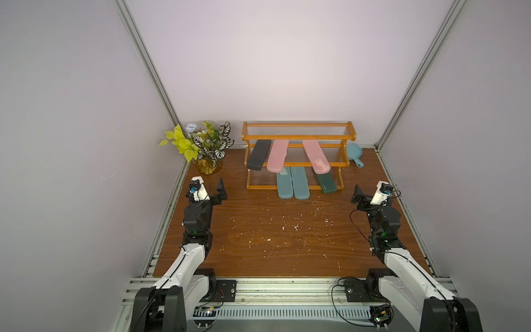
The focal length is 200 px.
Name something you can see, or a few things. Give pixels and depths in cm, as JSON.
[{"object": "dark green pencil case", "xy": [328, 185], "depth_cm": 100.6}, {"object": "orange wooden shelf rack", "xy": [314, 154], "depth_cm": 96.0}, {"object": "potted plant in vase", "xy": [205, 147], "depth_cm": 87.9}]
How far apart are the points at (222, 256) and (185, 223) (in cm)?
32.1
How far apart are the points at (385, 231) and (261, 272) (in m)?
0.488
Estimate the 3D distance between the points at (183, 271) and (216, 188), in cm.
29.5
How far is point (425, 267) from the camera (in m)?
0.807
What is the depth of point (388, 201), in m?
0.757
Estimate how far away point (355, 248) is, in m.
0.848
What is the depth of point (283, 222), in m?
0.926
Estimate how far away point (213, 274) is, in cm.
68.5
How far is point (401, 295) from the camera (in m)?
0.551
